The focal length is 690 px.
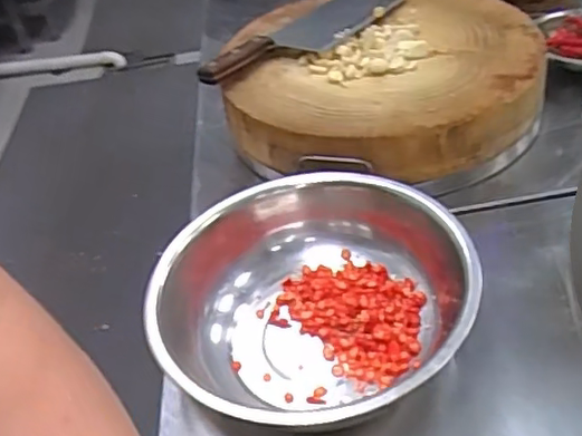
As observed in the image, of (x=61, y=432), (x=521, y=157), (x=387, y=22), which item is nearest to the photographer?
(x=61, y=432)

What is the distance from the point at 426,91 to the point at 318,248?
0.241 meters

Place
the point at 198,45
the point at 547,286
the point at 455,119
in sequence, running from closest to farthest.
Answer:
the point at 547,286 → the point at 455,119 → the point at 198,45

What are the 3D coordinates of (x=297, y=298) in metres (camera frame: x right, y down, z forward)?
(0.008, 0.078, 0.683)

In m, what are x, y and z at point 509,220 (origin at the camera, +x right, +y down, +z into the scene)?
(0.245, 0.002, 0.751)

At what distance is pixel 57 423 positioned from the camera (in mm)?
277

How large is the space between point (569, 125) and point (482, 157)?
17.1 cm

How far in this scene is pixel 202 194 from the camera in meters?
0.879

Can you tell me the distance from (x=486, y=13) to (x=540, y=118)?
0.643 ft

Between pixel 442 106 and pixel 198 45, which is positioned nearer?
pixel 442 106

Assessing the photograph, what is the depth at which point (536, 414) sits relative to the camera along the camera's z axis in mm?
561

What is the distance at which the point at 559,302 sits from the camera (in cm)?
64.6

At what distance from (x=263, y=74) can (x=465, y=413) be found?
503 mm

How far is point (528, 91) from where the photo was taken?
798mm

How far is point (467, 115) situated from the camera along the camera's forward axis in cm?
74.9

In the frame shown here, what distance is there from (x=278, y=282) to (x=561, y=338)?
27.9 cm

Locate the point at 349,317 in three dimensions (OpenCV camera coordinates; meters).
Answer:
(0.056, 0.092, 0.650)

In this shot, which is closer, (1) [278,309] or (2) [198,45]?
(1) [278,309]

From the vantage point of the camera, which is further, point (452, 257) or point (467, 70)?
point (467, 70)

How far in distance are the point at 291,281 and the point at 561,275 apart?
273 mm

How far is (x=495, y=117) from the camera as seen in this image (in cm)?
77.0

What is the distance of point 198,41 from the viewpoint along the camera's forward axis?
2731 mm

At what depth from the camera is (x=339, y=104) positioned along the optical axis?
0.801 metres
